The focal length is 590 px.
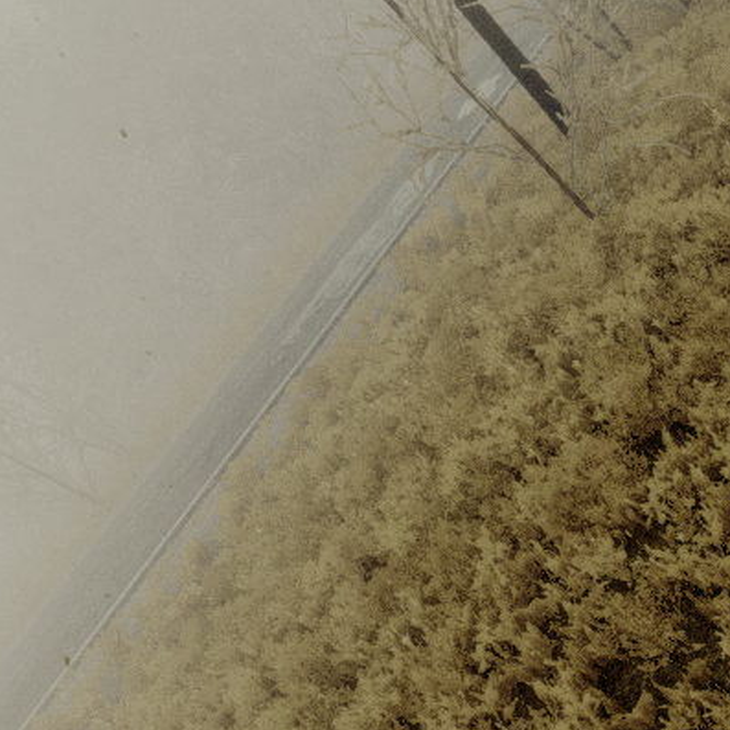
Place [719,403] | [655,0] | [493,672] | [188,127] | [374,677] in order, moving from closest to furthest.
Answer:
1. [719,403]
2. [493,672]
3. [374,677]
4. [655,0]
5. [188,127]

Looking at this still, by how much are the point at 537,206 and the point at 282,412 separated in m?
7.44

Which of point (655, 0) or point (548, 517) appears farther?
point (655, 0)

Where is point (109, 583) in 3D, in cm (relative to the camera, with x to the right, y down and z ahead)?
(-614, 527, 1471)

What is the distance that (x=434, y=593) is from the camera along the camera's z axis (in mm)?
5501

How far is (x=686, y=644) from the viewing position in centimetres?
351

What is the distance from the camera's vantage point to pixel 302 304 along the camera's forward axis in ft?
57.5

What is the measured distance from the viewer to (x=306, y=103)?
33.0 meters

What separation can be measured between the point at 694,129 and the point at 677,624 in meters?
6.10

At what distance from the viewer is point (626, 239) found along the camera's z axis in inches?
268

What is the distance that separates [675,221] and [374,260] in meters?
9.60

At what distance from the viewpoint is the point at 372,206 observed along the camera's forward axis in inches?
734

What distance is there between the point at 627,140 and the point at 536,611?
594 centimetres

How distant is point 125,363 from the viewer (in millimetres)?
33288

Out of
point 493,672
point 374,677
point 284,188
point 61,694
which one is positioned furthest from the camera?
point 284,188

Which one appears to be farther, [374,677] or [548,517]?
[374,677]

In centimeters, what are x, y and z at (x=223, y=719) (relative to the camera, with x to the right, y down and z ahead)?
(-172, 436, 745)

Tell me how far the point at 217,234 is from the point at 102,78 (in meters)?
9.61

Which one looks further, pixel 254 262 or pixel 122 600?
pixel 254 262

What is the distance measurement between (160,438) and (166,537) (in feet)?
32.4

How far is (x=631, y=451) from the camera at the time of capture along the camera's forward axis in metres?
4.69

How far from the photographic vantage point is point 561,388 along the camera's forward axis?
6.06 metres

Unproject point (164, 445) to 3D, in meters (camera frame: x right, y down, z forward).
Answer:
(-7.33, 2.94, 22.20)
